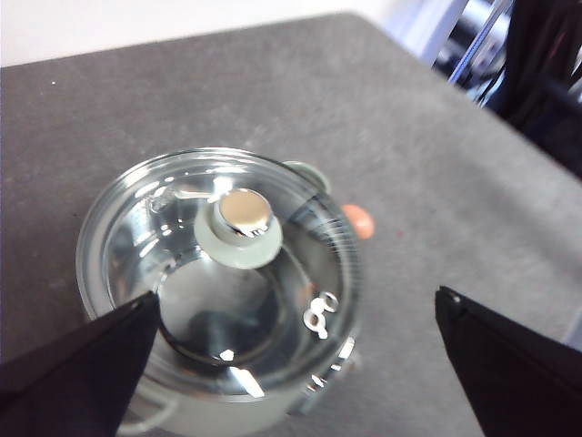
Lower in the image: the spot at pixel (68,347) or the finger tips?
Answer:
the spot at pixel (68,347)
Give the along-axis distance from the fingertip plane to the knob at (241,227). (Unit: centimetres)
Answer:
16.7
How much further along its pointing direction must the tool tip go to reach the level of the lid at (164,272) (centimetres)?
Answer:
27.9
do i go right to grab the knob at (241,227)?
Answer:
nope
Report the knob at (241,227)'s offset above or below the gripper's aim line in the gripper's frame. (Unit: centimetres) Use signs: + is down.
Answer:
4.0
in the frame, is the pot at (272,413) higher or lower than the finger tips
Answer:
lower
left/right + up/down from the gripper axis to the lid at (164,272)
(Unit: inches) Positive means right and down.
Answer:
(-5.6, 5.4)
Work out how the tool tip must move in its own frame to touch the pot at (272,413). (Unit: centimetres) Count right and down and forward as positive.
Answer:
(-1.8, 16.6, 11.8)
